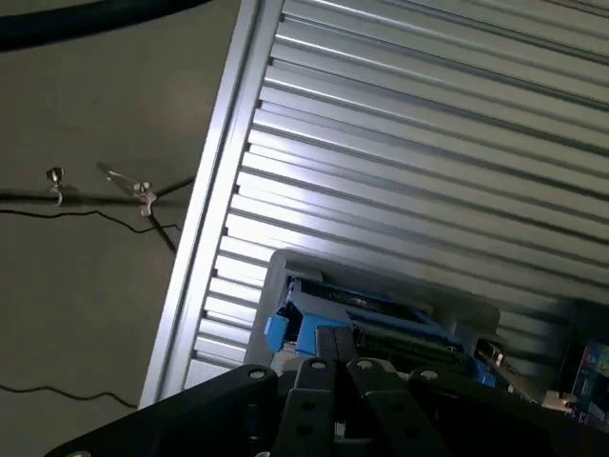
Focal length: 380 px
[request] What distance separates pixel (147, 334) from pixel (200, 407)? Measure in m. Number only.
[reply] 1.279
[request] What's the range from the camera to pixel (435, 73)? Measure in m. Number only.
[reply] 0.339
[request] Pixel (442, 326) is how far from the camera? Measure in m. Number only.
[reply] 0.349
